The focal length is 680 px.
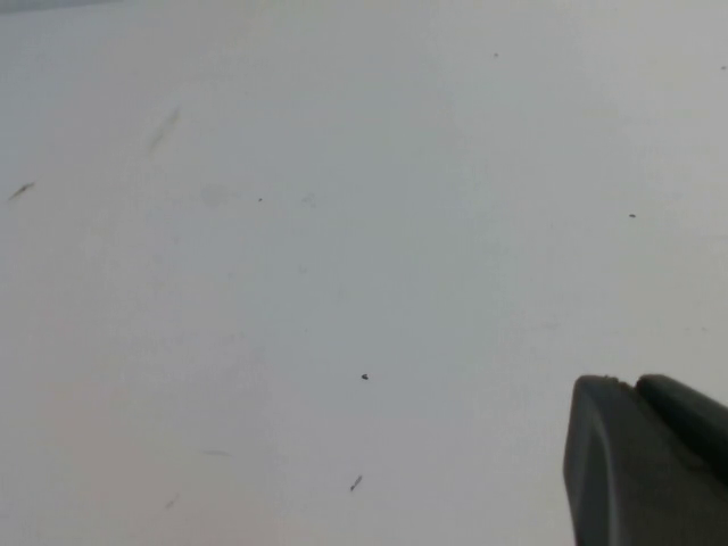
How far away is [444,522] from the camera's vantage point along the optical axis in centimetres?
22.2

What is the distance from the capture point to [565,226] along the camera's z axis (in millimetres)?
308

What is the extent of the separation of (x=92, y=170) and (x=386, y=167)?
0.164 metres

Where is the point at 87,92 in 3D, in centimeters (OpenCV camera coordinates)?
(-17.2, -12.0, 43.7)

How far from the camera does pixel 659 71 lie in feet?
1.260

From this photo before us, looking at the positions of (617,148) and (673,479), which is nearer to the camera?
(673,479)

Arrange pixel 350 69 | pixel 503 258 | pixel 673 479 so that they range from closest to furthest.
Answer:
pixel 673 479, pixel 503 258, pixel 350 69

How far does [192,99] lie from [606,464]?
0.381m

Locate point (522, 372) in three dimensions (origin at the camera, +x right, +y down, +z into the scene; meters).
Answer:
(0.061, 0.034, 0.257)

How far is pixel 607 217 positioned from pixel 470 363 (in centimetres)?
10.2

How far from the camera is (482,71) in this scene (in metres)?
0.404

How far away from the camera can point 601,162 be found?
336mm

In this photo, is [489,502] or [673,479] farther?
[489,502]

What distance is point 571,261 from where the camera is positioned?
0.293m

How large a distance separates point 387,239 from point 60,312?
15.1cm

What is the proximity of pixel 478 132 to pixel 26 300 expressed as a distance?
238 mm

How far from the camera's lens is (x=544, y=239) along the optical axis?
0.304 meters

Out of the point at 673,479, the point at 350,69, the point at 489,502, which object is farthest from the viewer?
the point at 350,69

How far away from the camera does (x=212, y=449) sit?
0.825 ft

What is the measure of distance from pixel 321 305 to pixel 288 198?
0.077 meters

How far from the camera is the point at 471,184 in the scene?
336 mm

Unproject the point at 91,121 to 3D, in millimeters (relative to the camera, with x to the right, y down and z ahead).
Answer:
(-161, -97, 416)

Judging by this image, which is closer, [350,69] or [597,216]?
[597,216]
